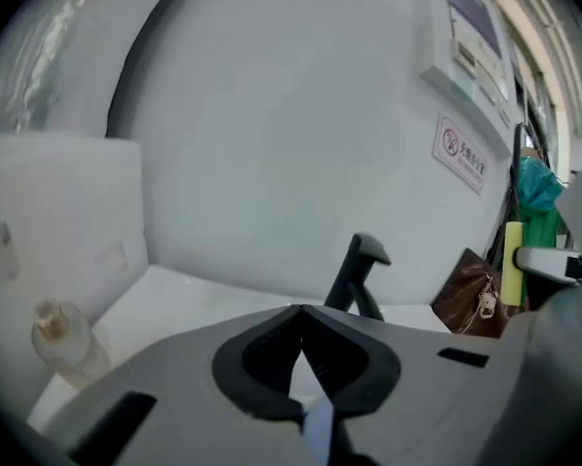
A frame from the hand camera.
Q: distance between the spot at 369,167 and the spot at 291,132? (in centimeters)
about 15 cm
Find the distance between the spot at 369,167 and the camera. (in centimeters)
about 26 cm
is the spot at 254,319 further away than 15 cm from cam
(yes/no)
no
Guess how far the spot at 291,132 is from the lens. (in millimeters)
about 234 mm
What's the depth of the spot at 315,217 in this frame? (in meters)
about 0.28 m
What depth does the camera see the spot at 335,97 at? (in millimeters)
about 214 mm
